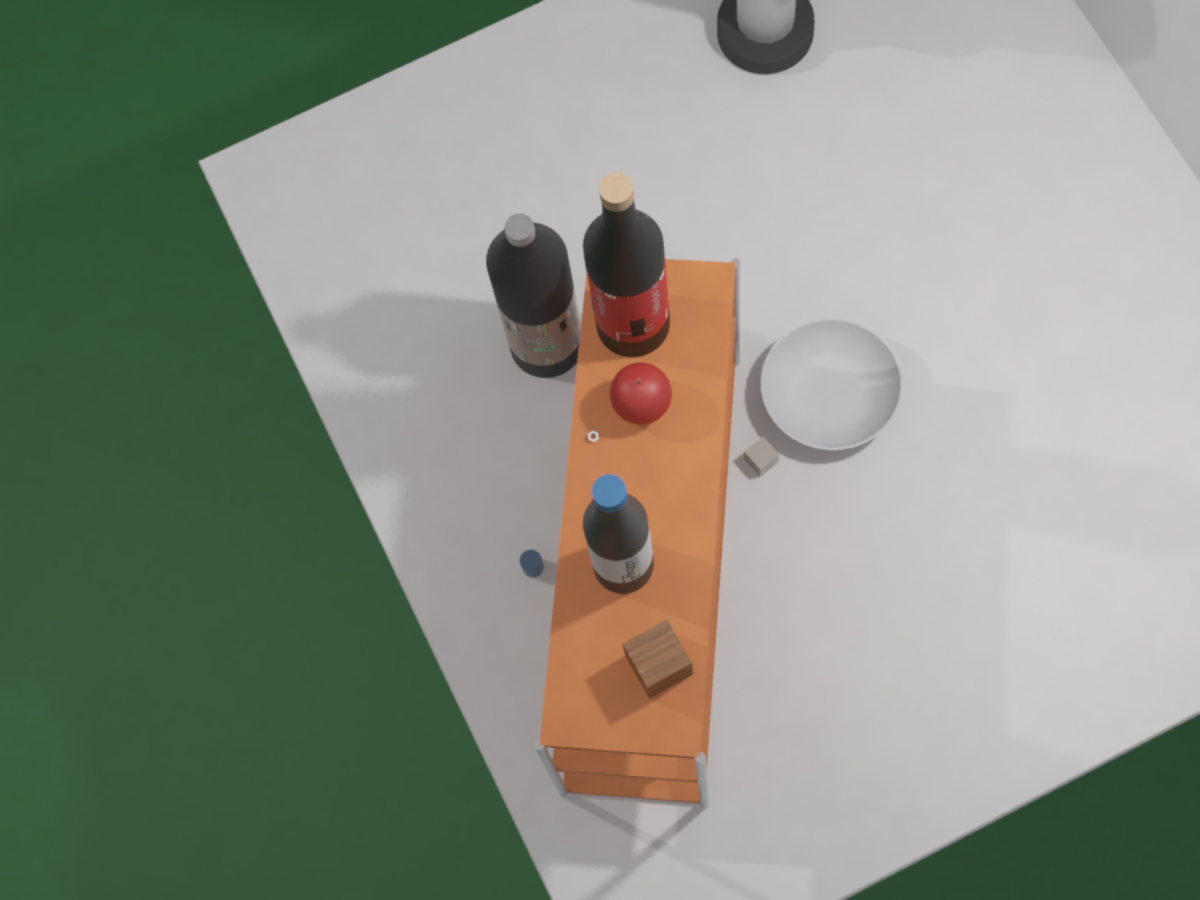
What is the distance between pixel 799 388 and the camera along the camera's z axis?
2.224m

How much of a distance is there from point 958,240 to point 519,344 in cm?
54.0

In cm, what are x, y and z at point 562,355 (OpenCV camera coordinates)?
(-4.3, -10.8, 220.5)

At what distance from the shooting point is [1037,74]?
7.692ft

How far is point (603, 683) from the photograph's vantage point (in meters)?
1.850

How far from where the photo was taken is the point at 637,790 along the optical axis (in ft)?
6.813

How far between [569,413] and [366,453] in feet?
0.788

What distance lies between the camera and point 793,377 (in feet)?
7.307

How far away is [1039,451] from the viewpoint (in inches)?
85.99

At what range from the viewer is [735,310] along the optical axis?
209.2 centimetres

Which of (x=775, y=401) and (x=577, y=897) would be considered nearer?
(x=577, y=897)

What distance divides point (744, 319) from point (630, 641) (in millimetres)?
577

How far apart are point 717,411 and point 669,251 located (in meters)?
0.414

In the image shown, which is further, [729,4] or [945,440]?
[729,4]

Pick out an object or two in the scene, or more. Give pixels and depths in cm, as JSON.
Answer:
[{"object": "cylinder", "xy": [531, 563], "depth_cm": 214.9}, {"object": "bottle", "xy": [535, 296], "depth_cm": 203.6}]

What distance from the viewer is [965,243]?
7.467 feet

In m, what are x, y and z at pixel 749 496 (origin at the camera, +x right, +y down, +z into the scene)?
(0.170, 0.053, 2.189)

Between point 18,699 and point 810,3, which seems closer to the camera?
point 810,3
